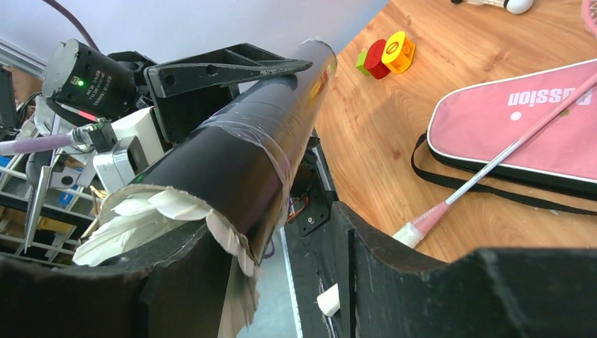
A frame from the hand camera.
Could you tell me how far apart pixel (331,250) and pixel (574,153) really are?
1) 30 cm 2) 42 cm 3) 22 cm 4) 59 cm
1)
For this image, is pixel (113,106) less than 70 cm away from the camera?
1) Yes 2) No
1)
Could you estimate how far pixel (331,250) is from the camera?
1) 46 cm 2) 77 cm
1)
